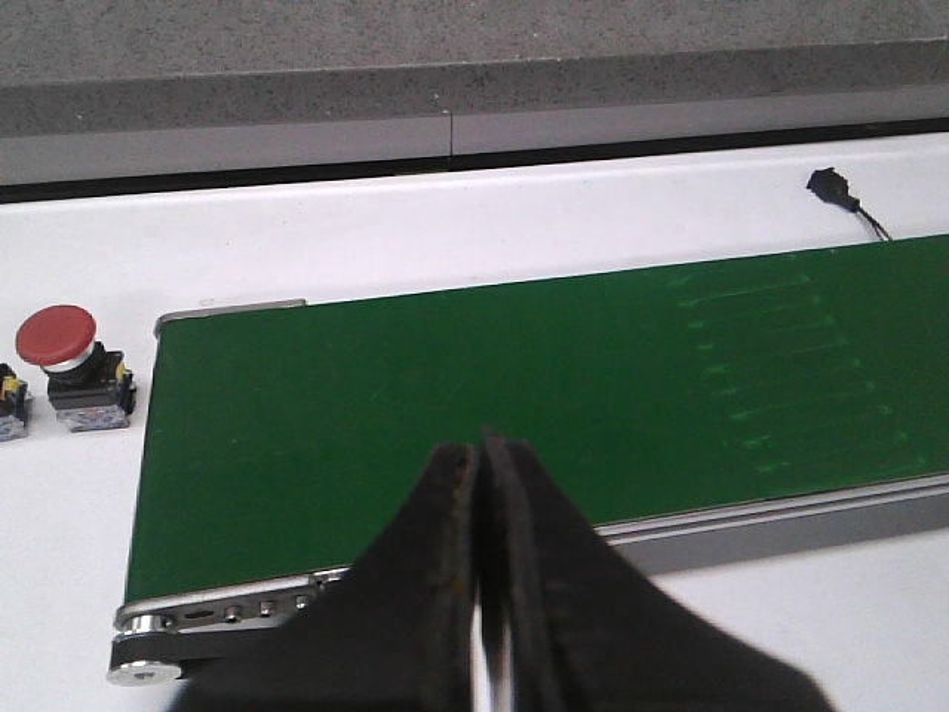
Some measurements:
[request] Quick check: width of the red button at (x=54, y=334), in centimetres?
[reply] Maybe 3.8 cm.
